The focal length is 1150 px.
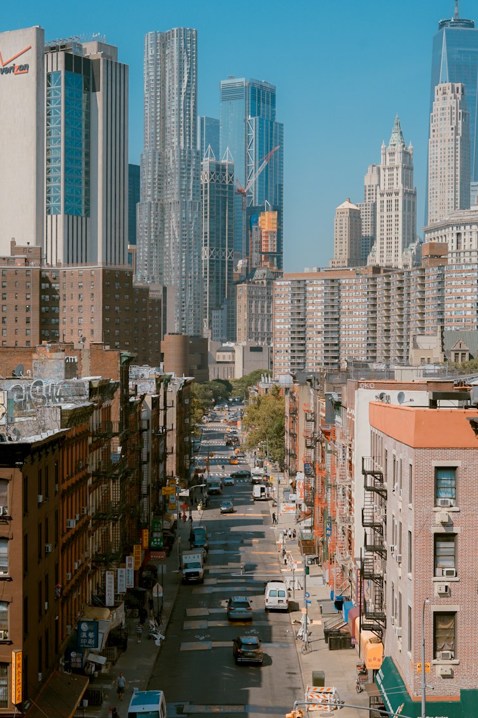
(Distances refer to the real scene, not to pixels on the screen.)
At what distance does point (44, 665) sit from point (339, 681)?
1698 centimetres

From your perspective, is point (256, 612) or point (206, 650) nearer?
point (206, 650)

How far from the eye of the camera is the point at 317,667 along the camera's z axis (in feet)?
200

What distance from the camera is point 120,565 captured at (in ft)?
236

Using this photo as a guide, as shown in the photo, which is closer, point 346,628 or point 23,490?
point 23,490

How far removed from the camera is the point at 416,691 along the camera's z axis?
43.4m

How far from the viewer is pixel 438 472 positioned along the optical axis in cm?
4420

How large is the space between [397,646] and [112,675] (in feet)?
58.7

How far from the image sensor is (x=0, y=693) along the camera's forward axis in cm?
4209

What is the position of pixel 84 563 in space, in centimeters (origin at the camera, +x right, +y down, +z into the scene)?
(-809, 1072, 6046)

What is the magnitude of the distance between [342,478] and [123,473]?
1443 cm

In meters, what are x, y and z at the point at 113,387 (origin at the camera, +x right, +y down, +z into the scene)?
(-7.86, 1.81, 72.68)

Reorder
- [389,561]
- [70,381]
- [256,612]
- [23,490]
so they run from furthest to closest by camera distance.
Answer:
[256,612] → [70,381] → [389,561] → [23,490]

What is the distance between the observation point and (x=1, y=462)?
139 ft

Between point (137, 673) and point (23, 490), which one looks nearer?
point (23, 490)

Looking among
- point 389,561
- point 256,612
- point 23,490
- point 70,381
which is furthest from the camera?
point 256,612

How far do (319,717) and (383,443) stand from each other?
1315cm

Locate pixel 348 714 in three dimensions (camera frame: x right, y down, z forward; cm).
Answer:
(516, 1668, 5382)

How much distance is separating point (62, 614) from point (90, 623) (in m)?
2.51

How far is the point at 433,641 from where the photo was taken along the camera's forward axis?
43.8 metres

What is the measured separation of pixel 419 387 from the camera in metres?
65.0

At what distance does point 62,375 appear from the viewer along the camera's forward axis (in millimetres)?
74400

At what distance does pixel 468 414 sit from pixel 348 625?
28.2 m
